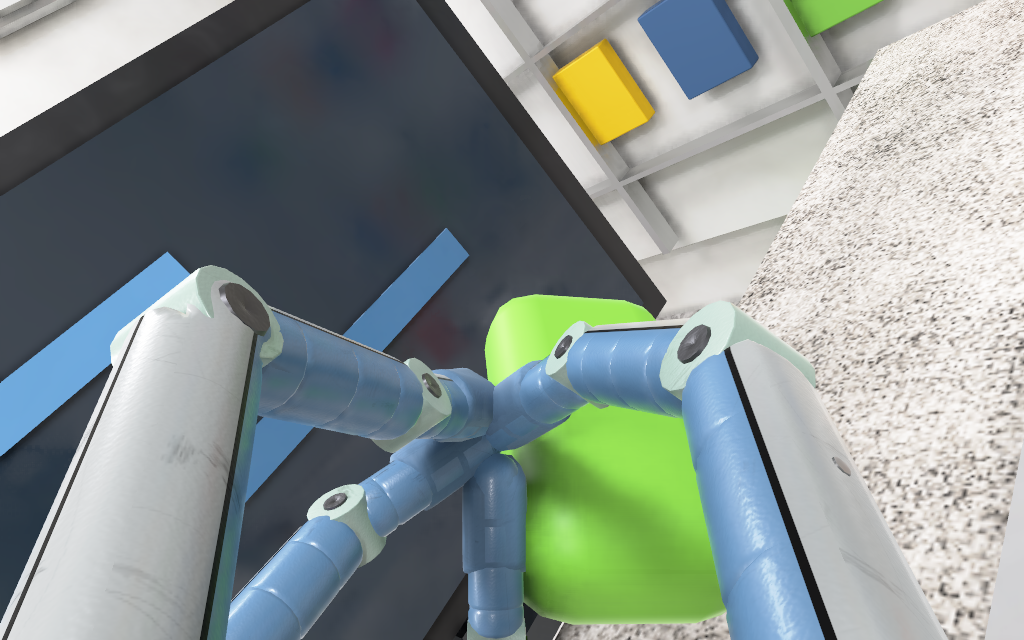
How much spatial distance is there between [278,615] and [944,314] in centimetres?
60.7

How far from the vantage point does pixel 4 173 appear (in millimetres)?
423

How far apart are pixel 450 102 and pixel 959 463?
47.4 cm

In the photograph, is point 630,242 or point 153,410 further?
point 630,242

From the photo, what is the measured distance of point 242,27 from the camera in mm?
526

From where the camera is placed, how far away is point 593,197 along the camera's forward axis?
8.272 ft

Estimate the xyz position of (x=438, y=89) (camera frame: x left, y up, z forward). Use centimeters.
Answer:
(6.4, 19.9, 61.0)

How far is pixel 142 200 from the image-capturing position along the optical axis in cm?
45.5

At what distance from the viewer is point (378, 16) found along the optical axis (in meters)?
0.585

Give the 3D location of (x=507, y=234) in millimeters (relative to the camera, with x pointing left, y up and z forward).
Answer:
(4, 76, 629)

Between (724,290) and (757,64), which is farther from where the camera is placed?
(724,290)

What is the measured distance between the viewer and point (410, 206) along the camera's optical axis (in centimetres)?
57.4

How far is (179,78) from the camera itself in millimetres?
493

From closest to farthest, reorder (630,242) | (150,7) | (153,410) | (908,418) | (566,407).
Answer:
(153,410) < (566,407) < (908,418) < (630,242) < (150,7)

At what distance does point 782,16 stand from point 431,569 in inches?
66.84

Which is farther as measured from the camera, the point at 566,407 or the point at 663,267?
the point at 663,267

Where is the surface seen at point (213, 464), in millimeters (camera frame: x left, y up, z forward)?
(26, -13, 62)

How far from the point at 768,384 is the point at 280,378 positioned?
0.058 meters

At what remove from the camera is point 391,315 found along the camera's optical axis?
1.787ft

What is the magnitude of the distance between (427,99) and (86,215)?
0.281 metres

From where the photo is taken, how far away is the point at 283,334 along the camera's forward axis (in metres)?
0.089

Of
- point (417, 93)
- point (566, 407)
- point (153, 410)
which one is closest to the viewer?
point (153, 410)

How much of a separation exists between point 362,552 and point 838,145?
98.0 cm
